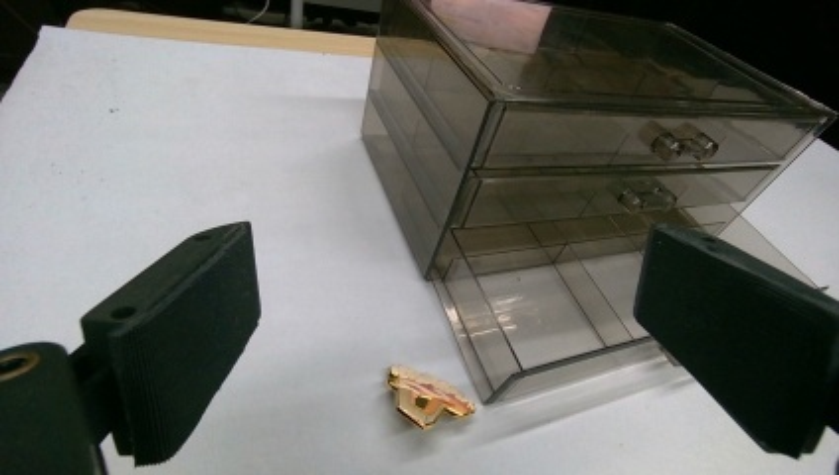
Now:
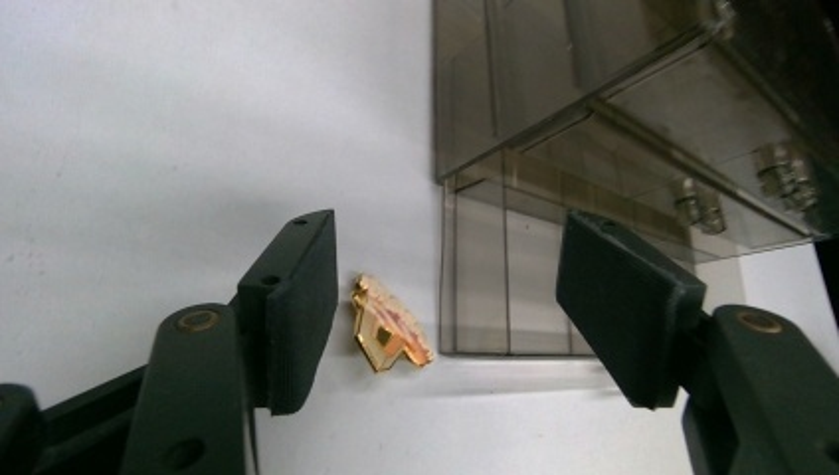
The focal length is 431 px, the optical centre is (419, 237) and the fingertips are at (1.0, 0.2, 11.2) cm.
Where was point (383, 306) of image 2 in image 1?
[415, 382]
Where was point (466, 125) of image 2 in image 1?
[424, 231]
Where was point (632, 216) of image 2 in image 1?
[621, 229]
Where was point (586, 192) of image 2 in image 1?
[559, 229]
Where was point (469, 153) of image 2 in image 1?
[432, 248]
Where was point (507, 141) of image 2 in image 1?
[447, 226]
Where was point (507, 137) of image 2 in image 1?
[446, 224]
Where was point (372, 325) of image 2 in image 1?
[409, 397]
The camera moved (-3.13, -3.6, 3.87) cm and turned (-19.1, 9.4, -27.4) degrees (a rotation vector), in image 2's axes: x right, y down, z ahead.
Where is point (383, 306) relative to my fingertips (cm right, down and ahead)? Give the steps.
In image 1: (415, 382)
Lens distortion: small
With the camera's turn undone = (415, 382) rotated by (19.1, -9.4, 27.4) degrees = (316, 206)
Disparity in y = 206 - 306 = -100 px
Pixels from centre = 206 - 237 = -31 px
Depth = (focal length * move down - pixels from centre * move ahead) / disparity = (431 * (-3.6) - (-31) * 3.87) / (-100) = (-1551.6 - (-119.97)) / (-100) = -1431.63 / (-100) = 14.3 cm
Right of the camera = (x - centre x) * depth / focal length = (383 - 419) * 14.3 / 431 = -1.2 cm
Down from the camera = (y - centre y) * depth / focal length = (306 - 237) * 14.3 / 431 = 2.3 cm
From the fingertips = (right, down, depth) - fingertips = (-1.2, 2.3, 14.3) - (1.0, 0.2, 11.2) = (-2.2, 2.1, 3.1) cm
Would the fingertips close on that exact spot? no
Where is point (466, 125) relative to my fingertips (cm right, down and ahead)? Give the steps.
In image 1: (424, 231)
Lens distortion: small
With the camera's turn undone = (424, 231) rotated by (19.1, -9.4, 27.4) degrees = (391, 71)
Disparity in x = 391 - 466 = -75 px
Pixels from centre = 391 - 419 = -28 px
Depth = (focal length * move right - pixels from centre * move ahead) / disparity = (431 * (-3.13) - (-28) * 3.87) / (-75) = (-1349.03 - (-108.36)) / (-75) = -1240.67 / (-75) = 16.5 cm
Right of the camera = (x - centre x) * depth / focal length = (466 - 419) * 16.5 / 431 = 1.8 cm
Down from the camera = (y - centre y) * depth / focal length = (125 - 237) * 16.5 / 431 = -4.3 cm
From the fingertips = (right, down, depth) - fingertips = (1.8, -4.3, 16.5) - (1.0, 0.2, 11.2) = (0.8, -4.5, 5.3) cm
Would the fingertips close on that exact spot? no
